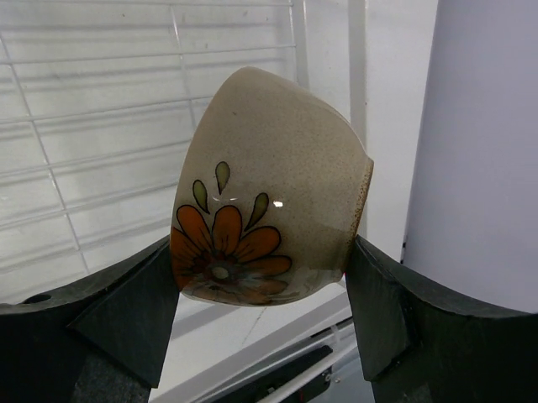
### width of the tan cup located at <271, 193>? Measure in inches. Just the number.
2.7

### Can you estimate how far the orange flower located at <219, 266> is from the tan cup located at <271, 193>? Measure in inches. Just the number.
1.3

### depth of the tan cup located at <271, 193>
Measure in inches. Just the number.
4.6

